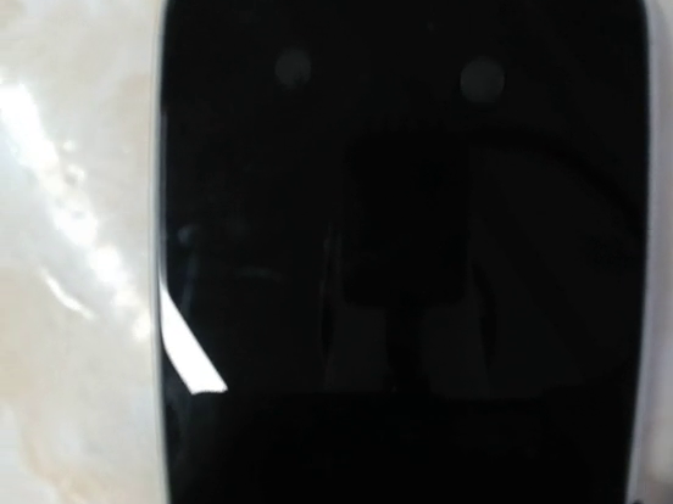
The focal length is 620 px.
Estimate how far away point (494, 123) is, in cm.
8.3
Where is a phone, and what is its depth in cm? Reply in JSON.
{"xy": [405, 175], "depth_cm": 8.4}
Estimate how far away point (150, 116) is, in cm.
9.3
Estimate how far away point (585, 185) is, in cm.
8.4
